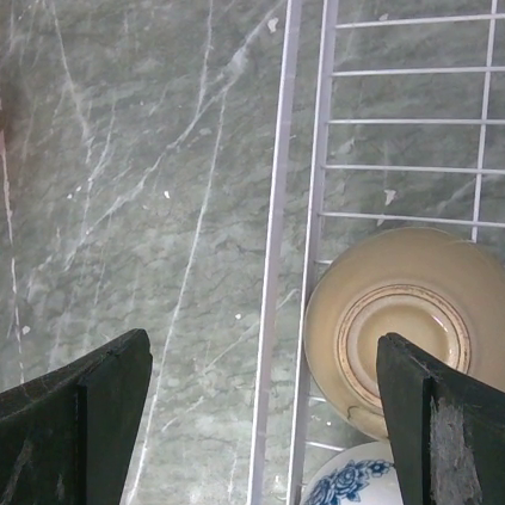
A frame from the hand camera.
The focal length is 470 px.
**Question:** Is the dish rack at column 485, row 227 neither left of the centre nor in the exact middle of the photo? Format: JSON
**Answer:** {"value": "yes"}

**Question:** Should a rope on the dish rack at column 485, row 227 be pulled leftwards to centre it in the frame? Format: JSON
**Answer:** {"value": "yes"}

